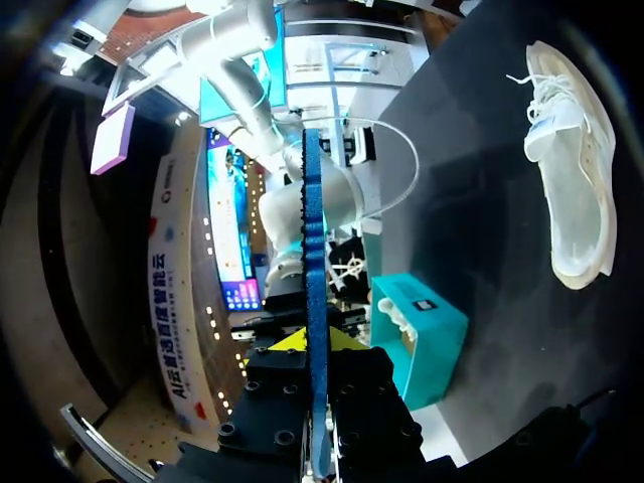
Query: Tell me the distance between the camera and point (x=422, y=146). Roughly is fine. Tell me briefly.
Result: Maybe 0.5 m.
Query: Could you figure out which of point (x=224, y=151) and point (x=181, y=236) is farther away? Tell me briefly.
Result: point (x=224, y=151)
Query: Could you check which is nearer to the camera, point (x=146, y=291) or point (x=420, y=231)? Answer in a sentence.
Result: It's point (x=420, y=231).
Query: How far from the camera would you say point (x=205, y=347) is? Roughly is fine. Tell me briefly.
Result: Around 5.3 m.
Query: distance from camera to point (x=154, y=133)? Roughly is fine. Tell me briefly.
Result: About 3.4 m.
